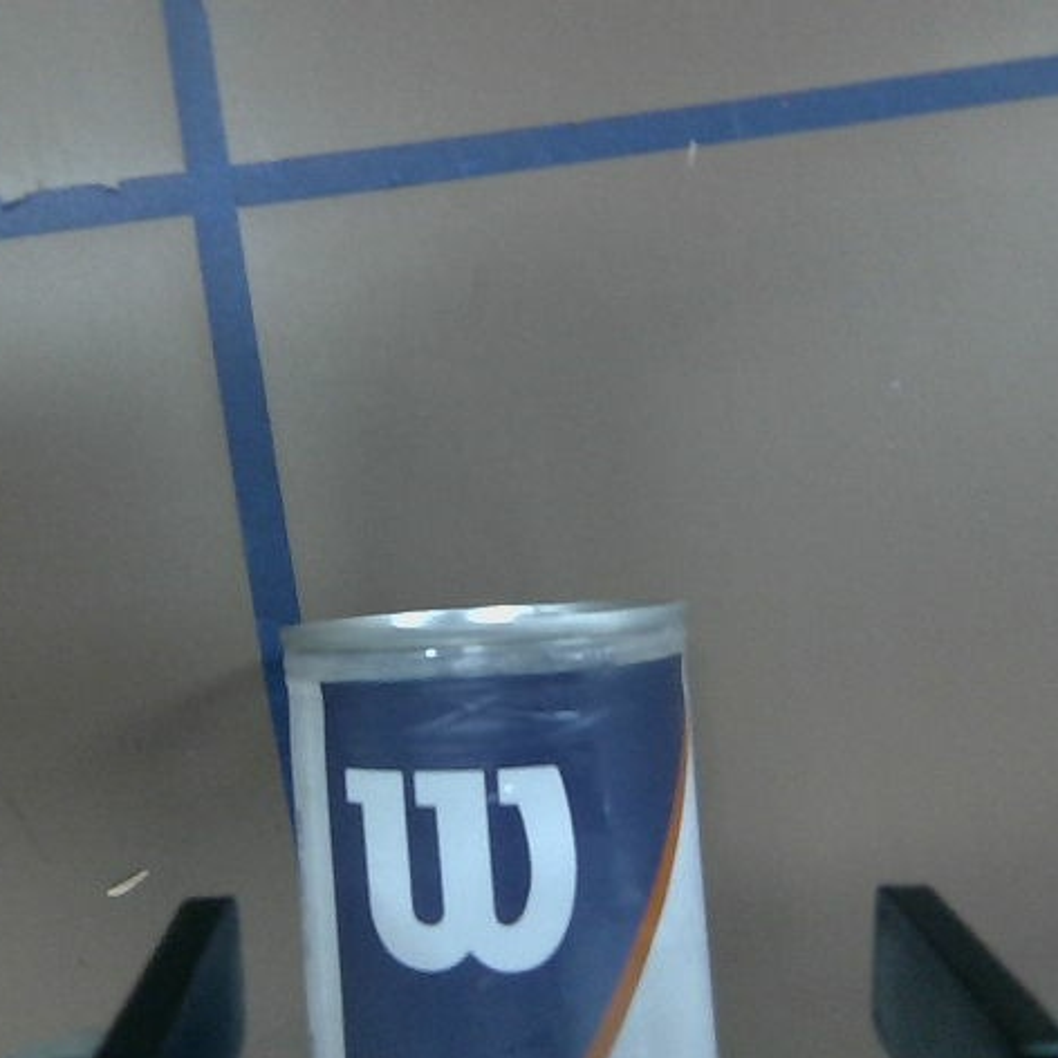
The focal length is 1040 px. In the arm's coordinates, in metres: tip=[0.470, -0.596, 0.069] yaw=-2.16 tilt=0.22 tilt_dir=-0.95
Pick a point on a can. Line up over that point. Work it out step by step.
Can: pixel (565, 763)
Where the gripper would land: (515, 851)
Offset right in the picture ≈ 0.011 m
Offset up in the picture ≈ 0.017 m
Picture right, in the arm's axes = (cos(yaw), sin(yaw)) = (cos(-2.16), sin(-2.16)) = (-0.556, -0.831)
Picture up, in the arm's axes = (-sin(yaw), cos(yaw)) = (0.831, -0.556)
Move = offset right · picture right + offset up · picture up = 0.011 · (-0.556, -0.831) + 0.017 · (0.831, -0.556) = (0.008, -0.019) m
Goal = tip + move = (0.470, -0.596) + (0.008, -0.019) = (0.478, -0.615) m
Distance to move = √(0.008² + (-0.019)²) = 0.021 m
Lined up already (within 0.02 m)? 0.021 ≥ 0.02, so no
